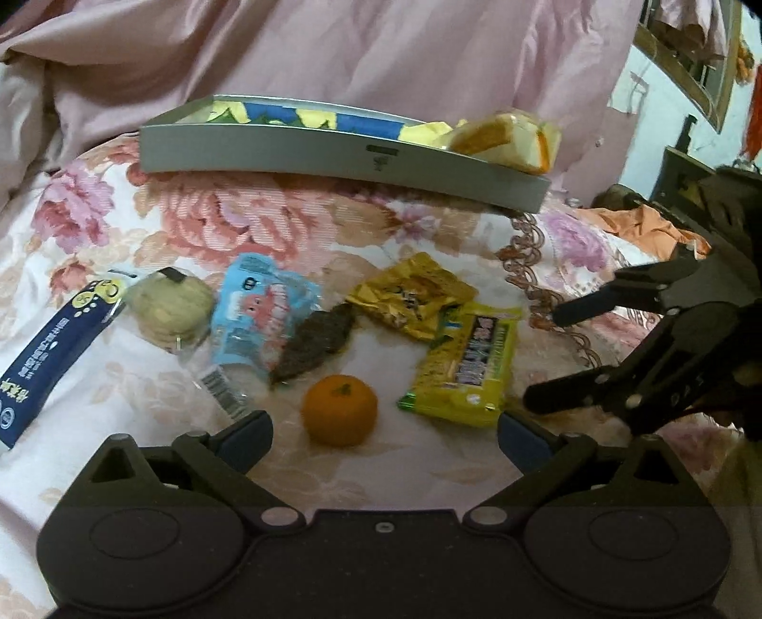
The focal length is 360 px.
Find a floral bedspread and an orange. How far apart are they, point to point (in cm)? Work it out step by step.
Floral bedspread: pixel (101, 214), depth ≈ 21.9 cm
Orange: pixel (339, 407), depth ≈ 15.8 cm
Difference across the image ≈ 25.8 cm
Depth difference = 21.9 - 15.8 = 6.1 cm
Total distance = sqrt(difference across the image^2 + depth difference^2) = sqrt(25.8^2 + 6.1^2) = 26.5 cm
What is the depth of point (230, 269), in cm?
20.5
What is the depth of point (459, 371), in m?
0.19
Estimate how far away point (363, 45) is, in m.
0.43
